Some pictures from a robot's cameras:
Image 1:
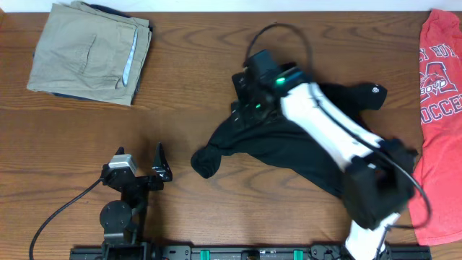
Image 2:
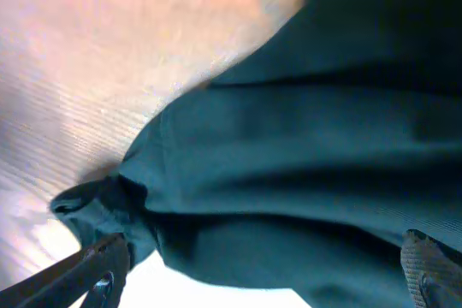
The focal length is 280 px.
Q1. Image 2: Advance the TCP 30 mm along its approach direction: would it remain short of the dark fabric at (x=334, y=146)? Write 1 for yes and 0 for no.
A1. 1

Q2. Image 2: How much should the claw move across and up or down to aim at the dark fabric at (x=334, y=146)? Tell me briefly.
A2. Correction is 38 mm right and 13 mm up.

